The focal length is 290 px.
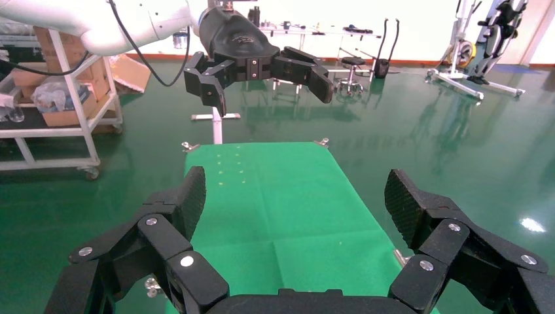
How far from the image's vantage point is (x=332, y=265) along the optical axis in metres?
0.696

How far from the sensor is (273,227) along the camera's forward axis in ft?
2.612

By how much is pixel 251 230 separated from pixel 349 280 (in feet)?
0.922

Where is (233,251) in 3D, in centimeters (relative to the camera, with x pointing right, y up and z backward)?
(-11.6, -23.1, -72.2)

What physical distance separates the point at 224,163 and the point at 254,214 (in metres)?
0.306

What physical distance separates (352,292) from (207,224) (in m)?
0.417

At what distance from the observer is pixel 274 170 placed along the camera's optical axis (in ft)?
3.363

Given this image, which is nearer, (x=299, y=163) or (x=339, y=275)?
(x=339, y=275)

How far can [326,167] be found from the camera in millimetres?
1040

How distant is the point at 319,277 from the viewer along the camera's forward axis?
0.666m

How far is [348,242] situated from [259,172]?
40.2cm

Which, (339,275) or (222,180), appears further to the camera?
(222,180)

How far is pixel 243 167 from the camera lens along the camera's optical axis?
1.046 metres

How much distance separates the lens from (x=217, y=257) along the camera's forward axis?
706mm

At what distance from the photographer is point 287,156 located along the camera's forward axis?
110.7cm

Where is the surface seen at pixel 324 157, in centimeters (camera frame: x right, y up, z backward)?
(17.2, 0.9, -109.4)

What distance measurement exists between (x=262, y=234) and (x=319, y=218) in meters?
0.175

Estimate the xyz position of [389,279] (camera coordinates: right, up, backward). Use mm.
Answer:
(258, -281, -668)

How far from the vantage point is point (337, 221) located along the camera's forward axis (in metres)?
0.822

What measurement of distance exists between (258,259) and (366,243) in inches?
11.32
